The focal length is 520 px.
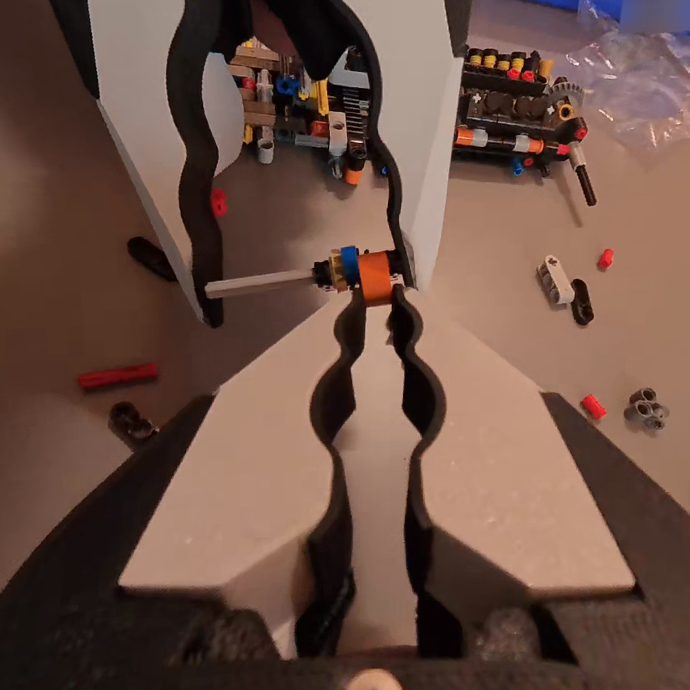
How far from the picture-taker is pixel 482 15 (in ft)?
1.130

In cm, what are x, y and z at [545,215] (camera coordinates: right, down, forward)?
(10.4, -6.7, 26.0)

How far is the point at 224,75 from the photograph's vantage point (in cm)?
17.0

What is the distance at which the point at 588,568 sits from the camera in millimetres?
64

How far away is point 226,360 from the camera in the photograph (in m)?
0.192

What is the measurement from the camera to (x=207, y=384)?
0.612ft

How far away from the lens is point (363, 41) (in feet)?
0.407

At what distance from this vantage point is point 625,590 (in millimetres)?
61

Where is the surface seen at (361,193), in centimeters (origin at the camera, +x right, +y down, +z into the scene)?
(0.9, -7.2, 24.5)

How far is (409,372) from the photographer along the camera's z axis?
104mm

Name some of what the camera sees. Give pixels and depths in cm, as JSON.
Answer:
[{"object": "orange collar", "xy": [376, 275], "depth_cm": 14.2}]
